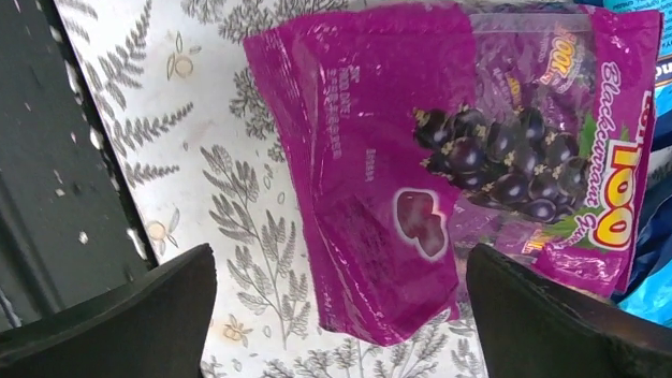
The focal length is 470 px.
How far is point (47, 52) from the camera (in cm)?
17.8
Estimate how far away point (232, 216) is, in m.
0.216
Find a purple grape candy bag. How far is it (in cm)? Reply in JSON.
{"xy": [463, 112], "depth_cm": 16.5}
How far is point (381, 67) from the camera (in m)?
0.157
